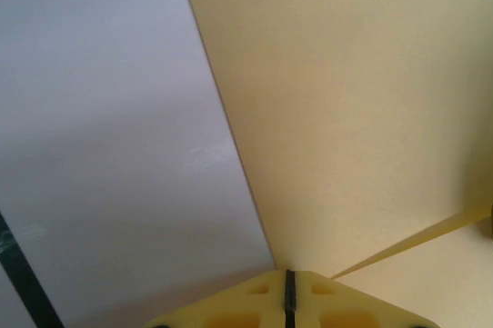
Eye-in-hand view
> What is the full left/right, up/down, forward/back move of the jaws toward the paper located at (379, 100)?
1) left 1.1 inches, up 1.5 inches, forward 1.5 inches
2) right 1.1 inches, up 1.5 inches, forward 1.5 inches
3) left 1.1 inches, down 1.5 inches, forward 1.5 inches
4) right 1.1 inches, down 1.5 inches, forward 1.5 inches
2) right 1.1 inches, up 1.5 inches, forward 1.5 inches
